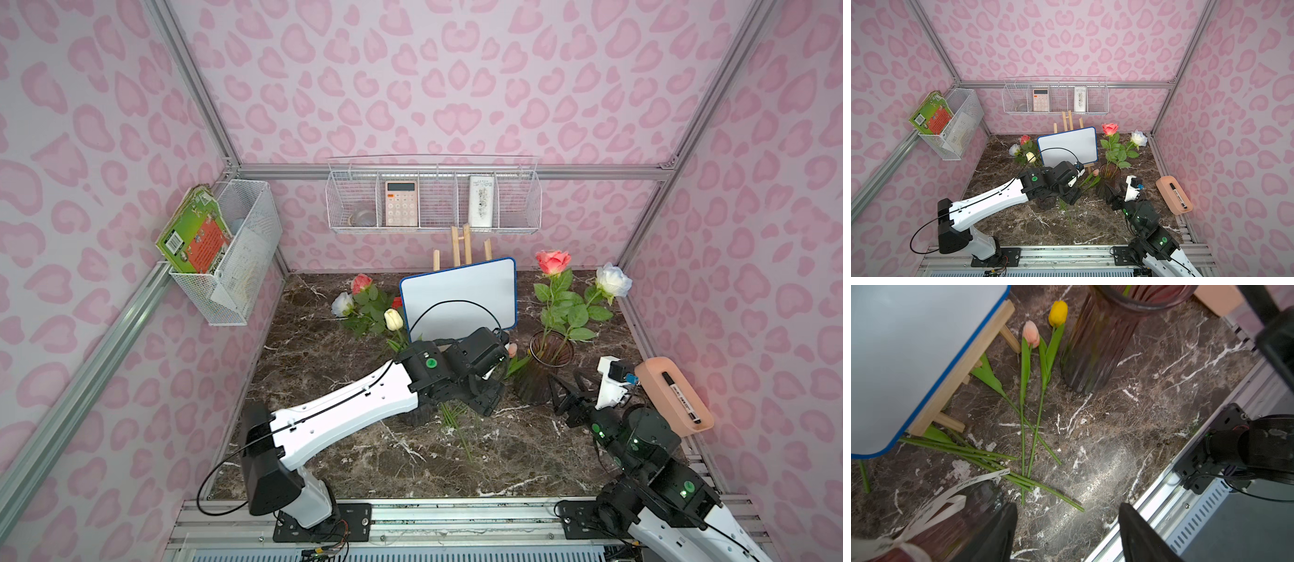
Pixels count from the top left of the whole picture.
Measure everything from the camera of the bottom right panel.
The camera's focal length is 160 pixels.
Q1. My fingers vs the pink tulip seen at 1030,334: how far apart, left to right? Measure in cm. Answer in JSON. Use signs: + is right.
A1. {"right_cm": -6.9}

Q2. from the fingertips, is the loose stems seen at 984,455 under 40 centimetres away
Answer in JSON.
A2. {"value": true}

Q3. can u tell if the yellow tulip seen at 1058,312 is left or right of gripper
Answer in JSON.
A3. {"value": "left"}

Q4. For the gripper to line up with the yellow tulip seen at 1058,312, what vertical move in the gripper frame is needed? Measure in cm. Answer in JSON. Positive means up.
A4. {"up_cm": 13.2}

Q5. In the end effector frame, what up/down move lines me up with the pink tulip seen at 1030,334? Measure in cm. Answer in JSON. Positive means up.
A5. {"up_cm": 9.6}

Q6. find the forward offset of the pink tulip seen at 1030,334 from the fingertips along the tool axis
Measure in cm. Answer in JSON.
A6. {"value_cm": 26.7}

